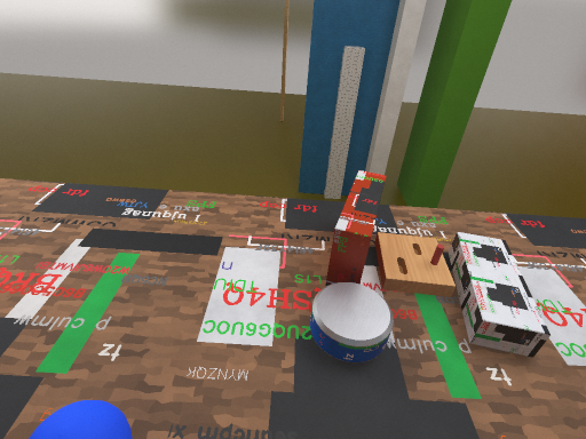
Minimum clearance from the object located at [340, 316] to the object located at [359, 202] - 1.1 cm
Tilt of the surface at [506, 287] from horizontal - 0°
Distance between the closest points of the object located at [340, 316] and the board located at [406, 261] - 4.1 cm
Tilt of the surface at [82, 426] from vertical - 70°
